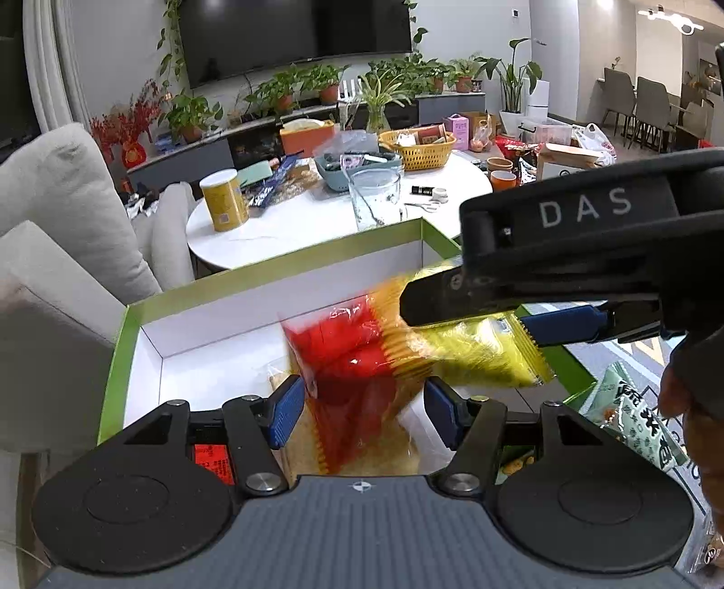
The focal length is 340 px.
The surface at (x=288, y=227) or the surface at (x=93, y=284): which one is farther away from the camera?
The surface at (x=288, y=227).
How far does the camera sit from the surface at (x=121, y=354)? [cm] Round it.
Approx. 21 cm.
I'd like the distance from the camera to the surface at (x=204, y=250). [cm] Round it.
Approx. 64 cm.
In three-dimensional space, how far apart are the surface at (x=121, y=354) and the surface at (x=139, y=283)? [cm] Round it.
Approx. 23 cm.
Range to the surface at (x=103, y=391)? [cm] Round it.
Approx. 34 cm.
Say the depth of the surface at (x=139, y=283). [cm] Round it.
Approx. 39 cm.
